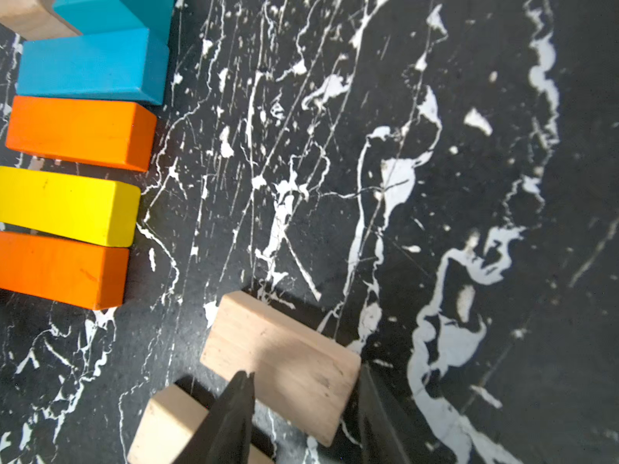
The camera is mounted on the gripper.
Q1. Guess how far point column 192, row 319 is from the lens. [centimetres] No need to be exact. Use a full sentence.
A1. The z-distance from the camera to point column 192, row 319 is 13 cm.

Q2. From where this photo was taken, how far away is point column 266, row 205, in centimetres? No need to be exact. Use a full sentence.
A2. The photo places point column 266, row 205 at a depth of 12 cm.

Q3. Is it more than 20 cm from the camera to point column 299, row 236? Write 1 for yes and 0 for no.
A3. 0

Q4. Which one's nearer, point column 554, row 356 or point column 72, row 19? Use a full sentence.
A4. When point column 554, row 356 and point column 72, row 19 are compared by distance to the camera, the closer is point column 554, row 356.

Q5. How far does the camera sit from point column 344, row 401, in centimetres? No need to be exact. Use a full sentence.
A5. The distance between the lens and point column 344, row 401 is 9 cm.

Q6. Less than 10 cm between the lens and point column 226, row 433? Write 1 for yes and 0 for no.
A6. 1

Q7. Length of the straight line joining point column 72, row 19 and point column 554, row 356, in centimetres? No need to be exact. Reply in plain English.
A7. Straight-line distance, point column 72, row 19 to point column 554, row 356: 25 cm.

